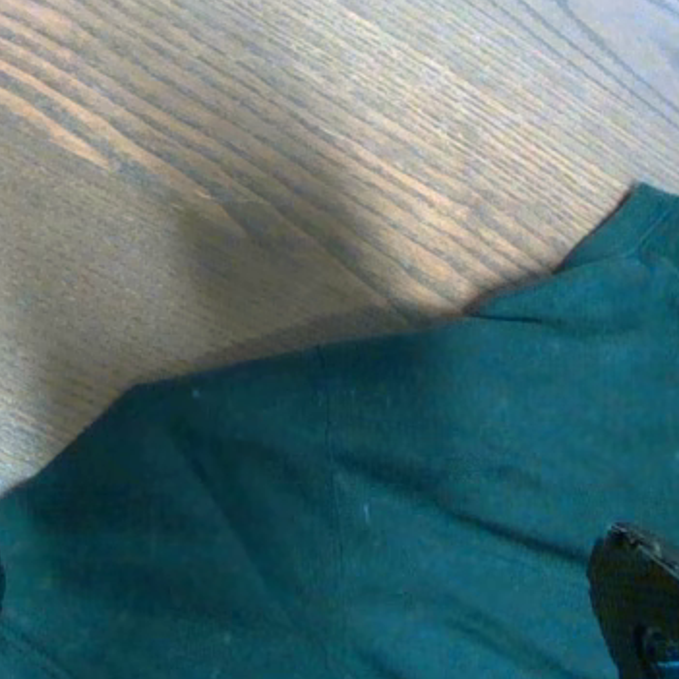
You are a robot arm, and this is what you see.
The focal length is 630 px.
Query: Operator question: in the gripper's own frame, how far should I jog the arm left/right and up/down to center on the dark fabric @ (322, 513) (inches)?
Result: 0.4 inches to the right; 3.8 inches down.
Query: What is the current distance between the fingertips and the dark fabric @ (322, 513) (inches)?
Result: Around 6.0 inches.
